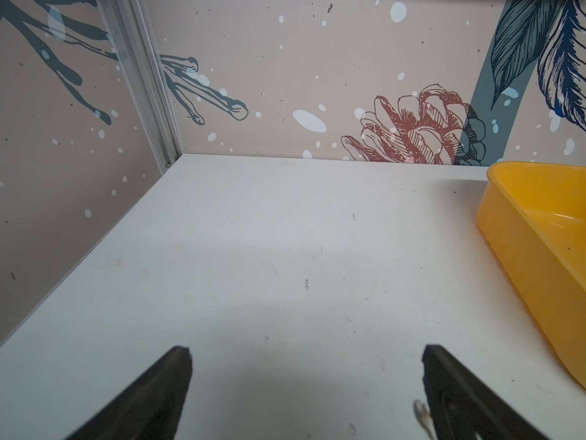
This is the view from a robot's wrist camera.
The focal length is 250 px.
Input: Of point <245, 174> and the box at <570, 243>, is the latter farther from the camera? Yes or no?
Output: No.
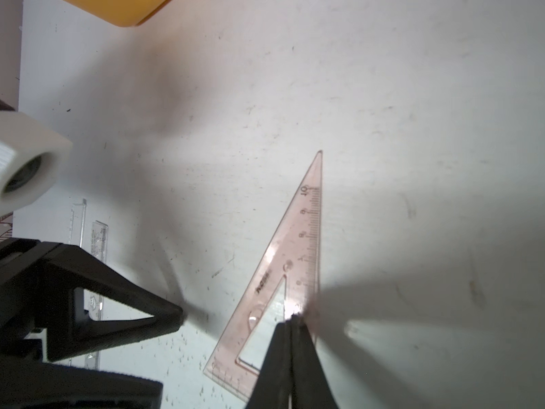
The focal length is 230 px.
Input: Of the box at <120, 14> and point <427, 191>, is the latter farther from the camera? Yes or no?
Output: No.
